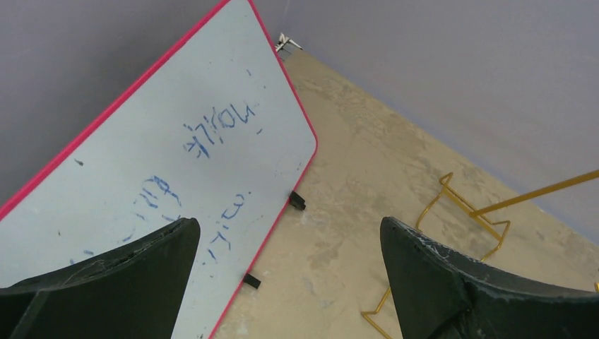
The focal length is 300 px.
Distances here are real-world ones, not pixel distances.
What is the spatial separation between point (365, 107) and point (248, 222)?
1.311 feet

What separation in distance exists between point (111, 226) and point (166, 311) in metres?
0.217

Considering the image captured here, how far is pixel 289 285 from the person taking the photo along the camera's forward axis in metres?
0.495

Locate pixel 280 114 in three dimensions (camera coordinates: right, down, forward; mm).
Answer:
(-36, -90, 467)

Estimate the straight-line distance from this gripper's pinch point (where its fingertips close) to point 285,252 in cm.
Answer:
38.4

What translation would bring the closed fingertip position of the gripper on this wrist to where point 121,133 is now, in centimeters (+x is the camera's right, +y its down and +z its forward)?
(-16.2, -6.1, 13.1)

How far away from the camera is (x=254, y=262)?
491 millimetres

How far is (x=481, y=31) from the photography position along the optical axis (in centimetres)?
50.2

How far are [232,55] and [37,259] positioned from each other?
0.280 meters

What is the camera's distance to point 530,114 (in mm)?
566

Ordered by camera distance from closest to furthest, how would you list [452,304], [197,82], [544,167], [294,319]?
[452,304] < [197,82] < [294,319] < [544,167]

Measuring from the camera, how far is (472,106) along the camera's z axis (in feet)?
2.010

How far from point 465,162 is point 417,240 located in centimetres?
69.0

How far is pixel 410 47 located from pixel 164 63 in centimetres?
46.6

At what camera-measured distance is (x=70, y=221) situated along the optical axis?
0.843 feet

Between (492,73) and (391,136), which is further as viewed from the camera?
(391,136)

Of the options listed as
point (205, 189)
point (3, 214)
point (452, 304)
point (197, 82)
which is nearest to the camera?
point (452, 304)

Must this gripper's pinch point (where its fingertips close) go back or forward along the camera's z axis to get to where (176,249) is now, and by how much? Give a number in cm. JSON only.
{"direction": "back", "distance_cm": 2.7}

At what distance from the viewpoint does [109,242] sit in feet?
0.940

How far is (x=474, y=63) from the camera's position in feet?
1.793

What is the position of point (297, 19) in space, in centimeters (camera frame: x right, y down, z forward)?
(-1.5, -33.8, 66.8)

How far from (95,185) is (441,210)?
0.603m

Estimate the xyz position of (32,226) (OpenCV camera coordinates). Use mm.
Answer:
(-213, 42, 236)

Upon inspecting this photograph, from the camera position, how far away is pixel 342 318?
1.629 ft

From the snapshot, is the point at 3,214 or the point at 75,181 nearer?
the point at 3,214

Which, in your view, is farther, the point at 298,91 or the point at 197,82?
the point at 298,91

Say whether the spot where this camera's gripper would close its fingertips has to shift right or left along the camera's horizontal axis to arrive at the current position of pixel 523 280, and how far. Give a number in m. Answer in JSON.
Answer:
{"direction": "right", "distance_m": 0.063}
